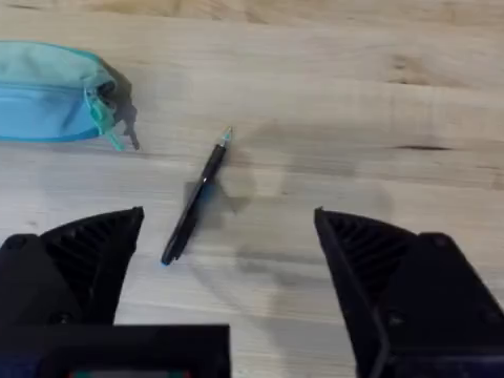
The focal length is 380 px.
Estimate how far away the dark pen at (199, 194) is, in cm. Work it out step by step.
Actual size ~ 14.6 cm
Endpoints: (166, 265), (231, 130)
Size in the image = sqrt((231 - 166)**2 + (265 - 130)**2) = 150 px
Depth = focal length * actual size / size in the image = 380 * 14.6 / 150 = 37.0 cm
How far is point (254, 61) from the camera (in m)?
0.37
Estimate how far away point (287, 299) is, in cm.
38.1
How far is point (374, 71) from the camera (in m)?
0.36
